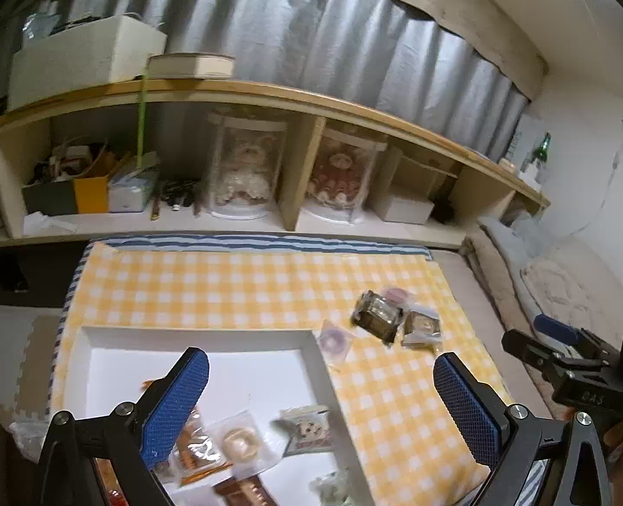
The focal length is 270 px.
[request] Of the two, the yellow checked cloth at (249,284) and the cookie packet at (308,429), which is closest to the camera? Answer in a sentence.
[reply] The closer one is the cookie packet.
[request] Find the distance between the white tray at (100,340) and the camera. No need to be exact. Tell me briefly.
[reply] Around 0.25 m.
[request] Which is farther away in this picture, point (461,357) or point (268,403)? Answer in a sentence.
[reply] Point (461,357) is more distant.
[request] distance between the yellow checked cloth at (249,284) and the white tray at (100,340)? No need to be exact. Tell me briefly.
[reply] About 0.24 m apart.
